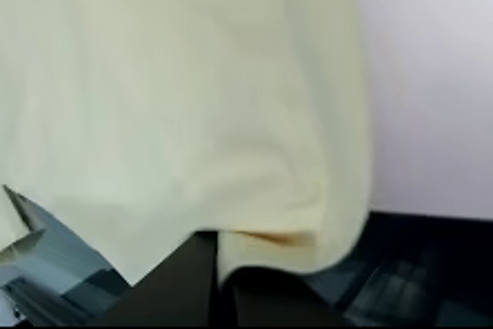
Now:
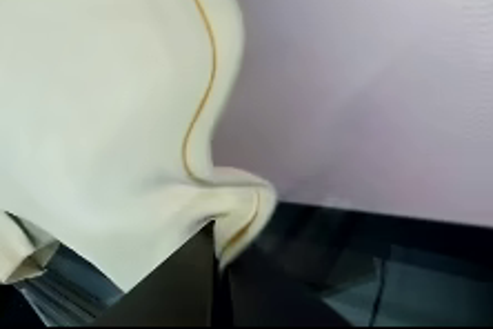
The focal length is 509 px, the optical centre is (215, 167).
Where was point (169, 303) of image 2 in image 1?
on the gripper
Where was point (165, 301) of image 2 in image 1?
on the gripper
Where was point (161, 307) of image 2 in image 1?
on the gripper
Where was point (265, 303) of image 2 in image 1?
on the gripper
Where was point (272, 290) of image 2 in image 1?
on the gripper
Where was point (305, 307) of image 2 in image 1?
on the gripper
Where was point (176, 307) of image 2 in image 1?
on the gripper
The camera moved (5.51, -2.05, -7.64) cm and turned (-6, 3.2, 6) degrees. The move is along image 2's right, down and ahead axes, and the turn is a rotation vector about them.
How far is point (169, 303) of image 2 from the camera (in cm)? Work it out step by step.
Same point in image 1: it moves with the camera, so can't triangulate
Depth by eye ≈ 13.1 cm
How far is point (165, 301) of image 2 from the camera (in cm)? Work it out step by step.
Same point in image 1: it moves with the camera, so can't triangulate
Depth by eye ≈ 13.3 cm
